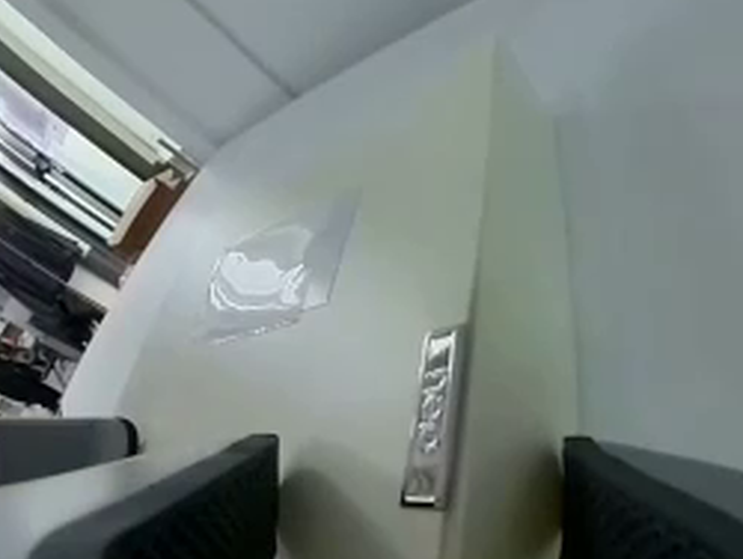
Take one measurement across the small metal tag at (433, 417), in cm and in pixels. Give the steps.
Physical span ≈ 3.8 cm
Edge pixels: (424, 506), (443, 328)
Span in the image = √((443 - 424)² + (506 - 328)²) = 179 px
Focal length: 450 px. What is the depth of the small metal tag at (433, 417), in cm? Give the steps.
Distance = focal length · physical span / span in the image = 450 · 3.8 / 179 = 9.6 cm
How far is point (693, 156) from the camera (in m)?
0.16
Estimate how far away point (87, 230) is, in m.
2.79
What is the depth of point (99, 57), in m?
0.80
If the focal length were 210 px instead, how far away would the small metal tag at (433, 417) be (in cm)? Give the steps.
Distance = focal length · physical span / span in the image = 210 · 3.8 / 179 = 4.5 cm
